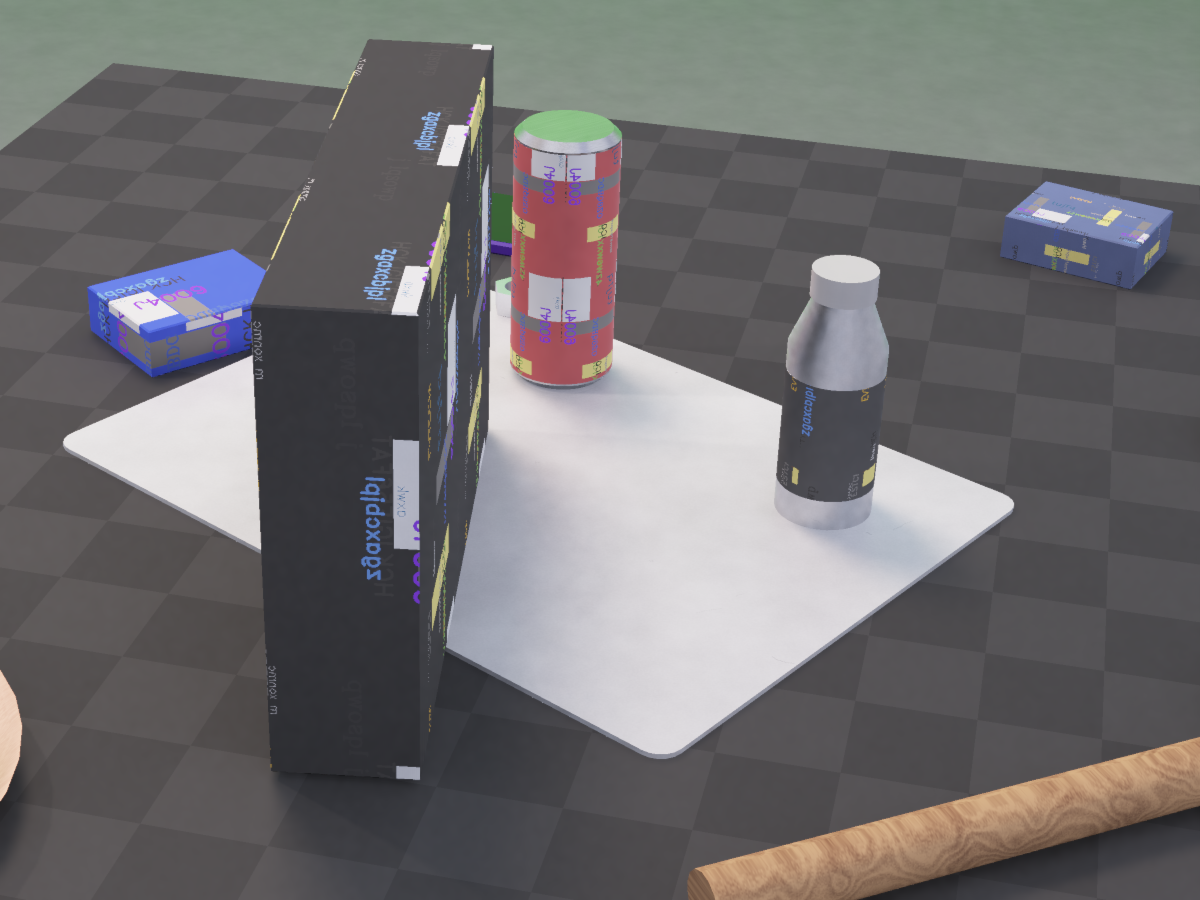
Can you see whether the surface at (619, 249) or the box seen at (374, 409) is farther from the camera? the surface at (619, 249)
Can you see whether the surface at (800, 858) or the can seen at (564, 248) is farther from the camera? the can seen at (564, 248)
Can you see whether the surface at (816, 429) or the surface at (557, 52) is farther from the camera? the surface at (557, 52)
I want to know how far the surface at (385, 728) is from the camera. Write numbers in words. eight hundred twenty-three millimetres
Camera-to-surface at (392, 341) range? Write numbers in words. seven hundred forty-four millimetres
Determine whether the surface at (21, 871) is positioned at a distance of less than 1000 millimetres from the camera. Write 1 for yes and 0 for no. 1
